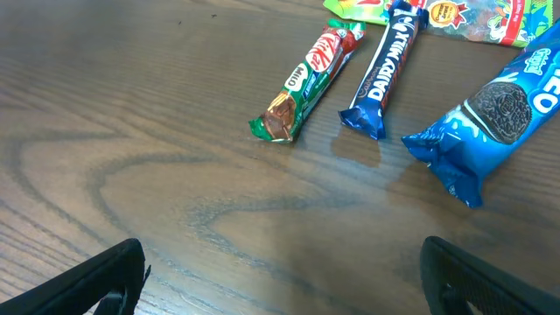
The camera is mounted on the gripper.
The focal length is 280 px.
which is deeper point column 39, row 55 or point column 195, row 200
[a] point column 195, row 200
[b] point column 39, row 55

[b] point column 39, row 55

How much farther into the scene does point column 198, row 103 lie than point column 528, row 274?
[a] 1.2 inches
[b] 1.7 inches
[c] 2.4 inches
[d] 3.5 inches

[d] 3.5 inches

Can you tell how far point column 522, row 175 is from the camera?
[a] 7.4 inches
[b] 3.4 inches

[a] 7.4 inches

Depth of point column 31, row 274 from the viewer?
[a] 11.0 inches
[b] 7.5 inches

[b] 7.5 inches

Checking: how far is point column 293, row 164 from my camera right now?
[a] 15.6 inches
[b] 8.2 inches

[b] 8.2 inches

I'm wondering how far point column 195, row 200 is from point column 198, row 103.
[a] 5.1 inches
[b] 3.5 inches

[b] 3.5 inches

